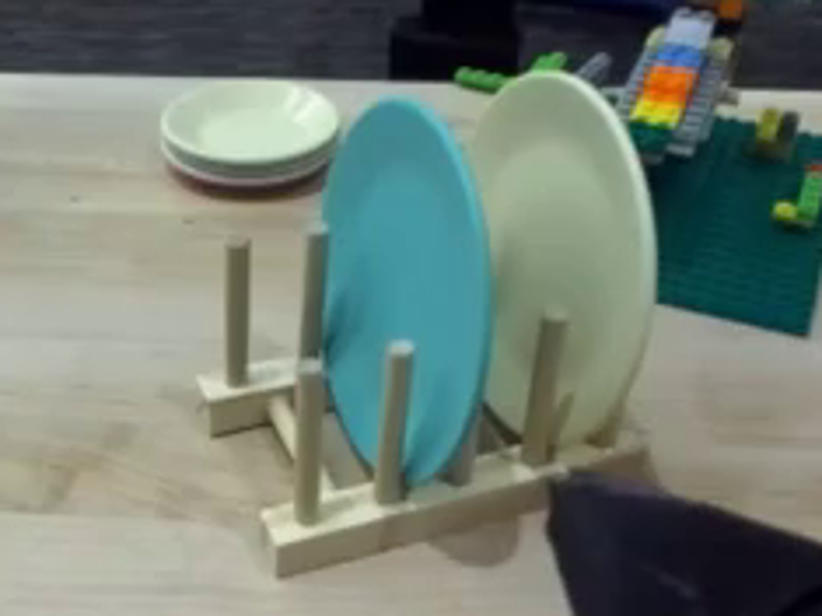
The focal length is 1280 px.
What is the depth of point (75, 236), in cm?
53.0
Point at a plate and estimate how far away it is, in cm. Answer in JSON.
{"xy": [404, 278], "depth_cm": 37.2}
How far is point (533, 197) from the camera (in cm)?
39.6
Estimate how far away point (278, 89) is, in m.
0.59
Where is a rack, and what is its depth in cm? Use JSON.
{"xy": [351, 516], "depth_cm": 38.2}
